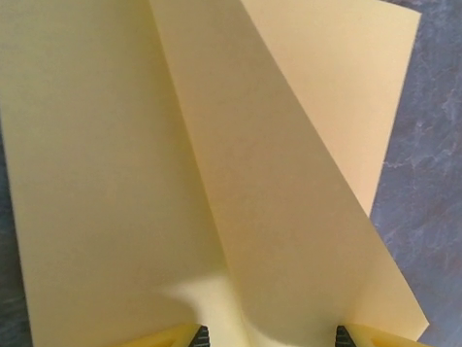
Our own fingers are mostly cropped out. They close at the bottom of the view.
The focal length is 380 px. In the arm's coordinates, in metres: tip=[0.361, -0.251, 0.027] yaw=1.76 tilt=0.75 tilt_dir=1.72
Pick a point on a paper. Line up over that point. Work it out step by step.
Paper: pixel (121, 249)
Going straight down, the gripper lands at: (250, 323)
Gap right in the image ≈ -0.025 m
Gap up in the image ≈ 0.032 m
Image right, in the arm's axes = (cos(yaw), sin(yaw)) = (cos(1.76), sin(1.76)) = (-0.188, 0.982)
Image up, in the arm's axes = (-sin(yaw), cos(yaw)) = (-0.982, -0.188)
Move = gap right × image right + gap up × image up = -0.025 × (-0.188, 0.982) + 0.032 × (-0.982, -0.188) = (-0.027, -0.031) m
Goal = tip + move = (0.361, -0.251) + (-0.027, -0.031) = (0.334, -0.282) m
Length of the move = √((-0.027)² + (-0.031)²) = 0.041 m
Lined up already (within 0.02 m)? 0.041 ≥ 0.02, so no
